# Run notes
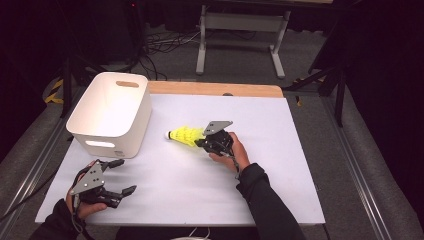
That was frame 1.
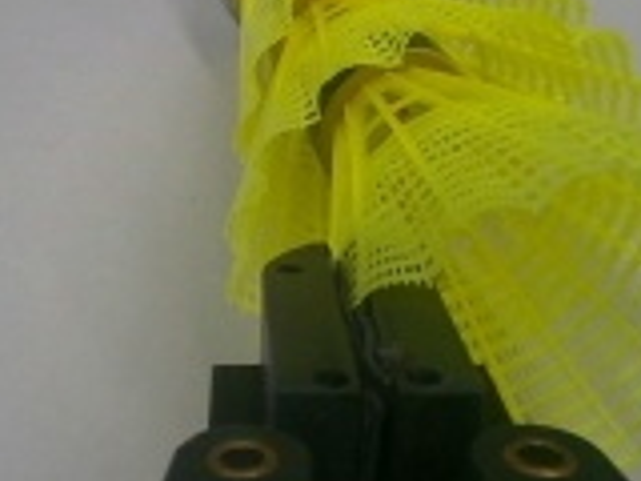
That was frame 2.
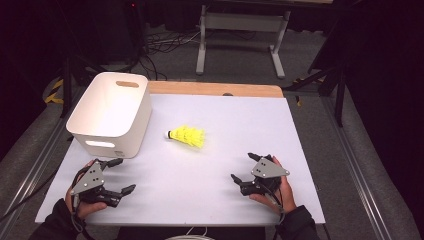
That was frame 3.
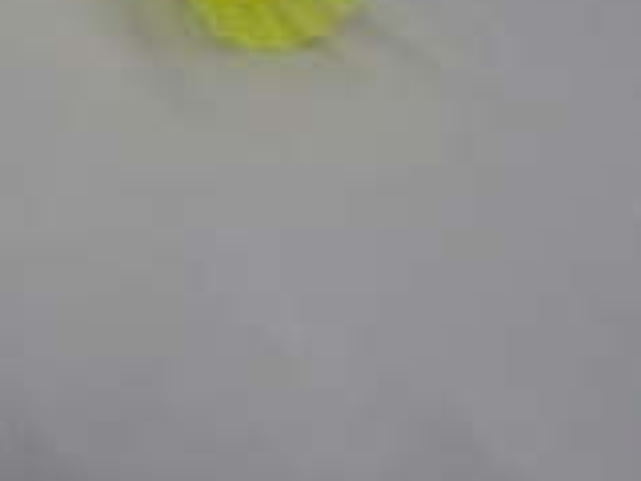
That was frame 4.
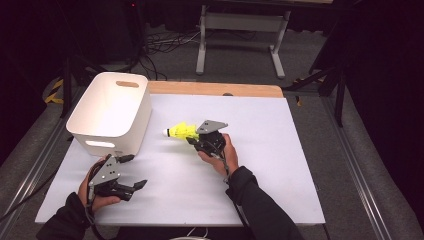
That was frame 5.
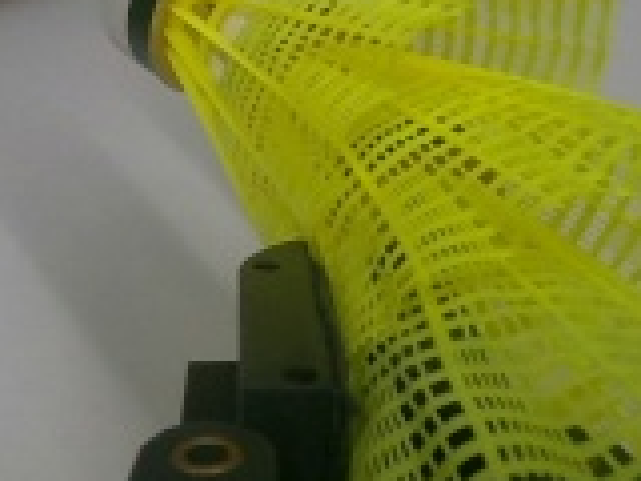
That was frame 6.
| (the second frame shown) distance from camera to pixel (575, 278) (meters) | 0.145 |
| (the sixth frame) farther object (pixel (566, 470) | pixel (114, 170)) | pixel (114, 170) |
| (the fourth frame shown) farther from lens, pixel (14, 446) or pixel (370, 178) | pixel (370, 178) |
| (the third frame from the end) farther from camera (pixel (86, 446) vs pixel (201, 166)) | pixel (201, 166) |
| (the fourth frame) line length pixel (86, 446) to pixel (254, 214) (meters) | 0.073 |
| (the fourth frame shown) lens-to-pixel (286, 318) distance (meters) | 0.180 |
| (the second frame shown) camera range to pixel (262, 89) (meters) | 0.141 |
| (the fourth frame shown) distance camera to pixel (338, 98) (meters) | 0.244 |
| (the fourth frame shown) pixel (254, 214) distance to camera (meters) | 0.200 |
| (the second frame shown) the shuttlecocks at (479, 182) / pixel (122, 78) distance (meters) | 0.101 |
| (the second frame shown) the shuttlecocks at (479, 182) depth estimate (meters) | 0.107 |
